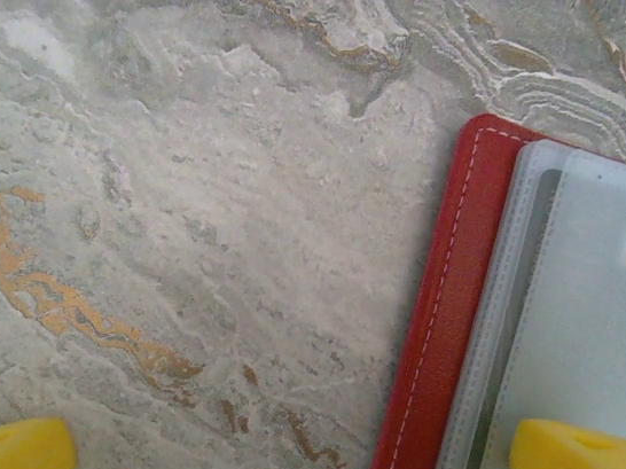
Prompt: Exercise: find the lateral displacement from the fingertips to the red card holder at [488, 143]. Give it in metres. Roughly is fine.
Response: 0.04 metres right, approximately.

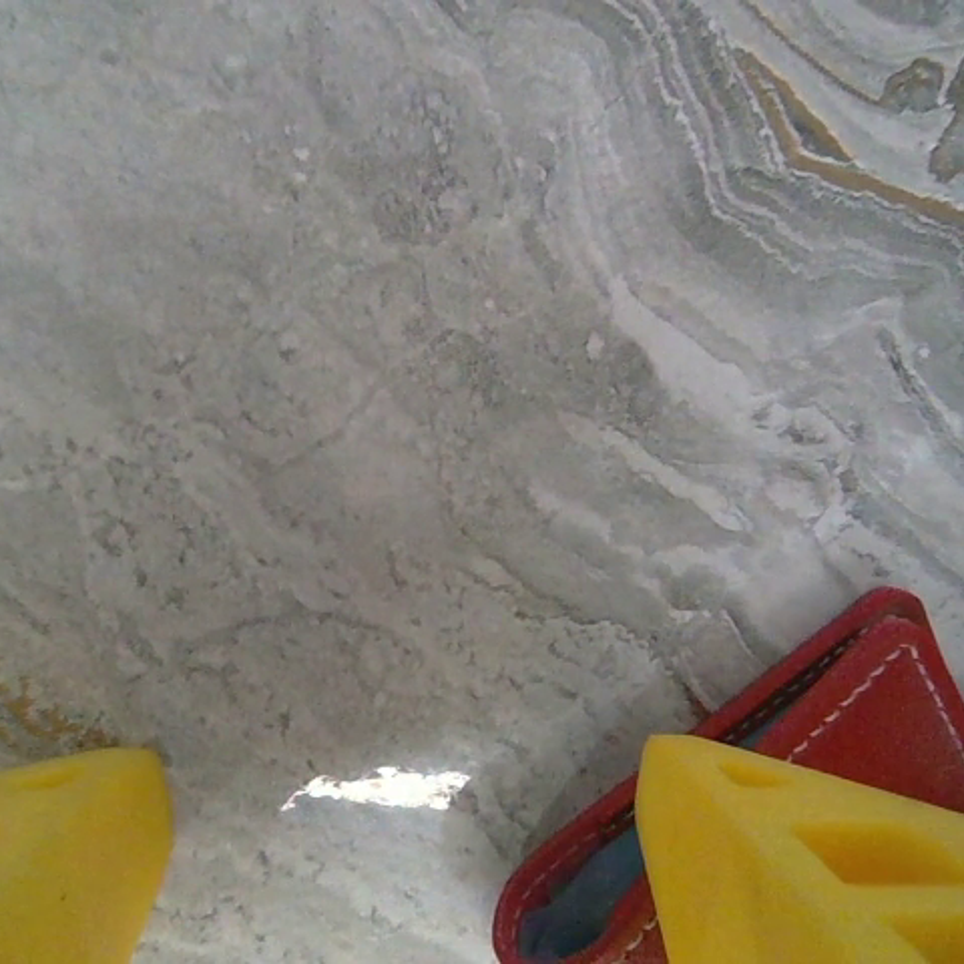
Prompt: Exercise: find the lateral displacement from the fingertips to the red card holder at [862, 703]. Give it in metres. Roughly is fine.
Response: 0.06 metres right, approximately.

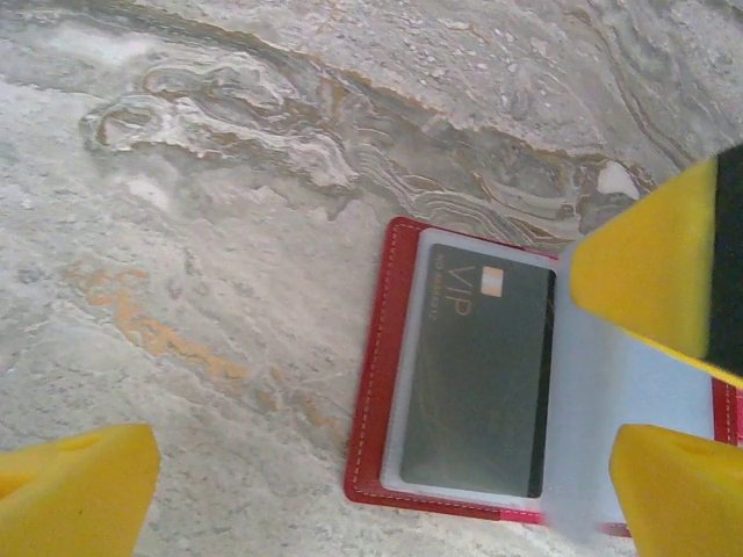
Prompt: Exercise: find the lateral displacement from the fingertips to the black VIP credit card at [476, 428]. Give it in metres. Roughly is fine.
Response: 0.03 metres right, approximately.

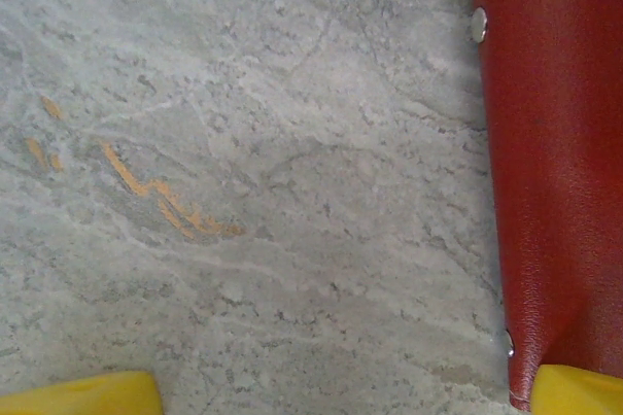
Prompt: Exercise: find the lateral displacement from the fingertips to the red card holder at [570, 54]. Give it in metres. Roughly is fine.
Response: 0.05 metres right, approximately.

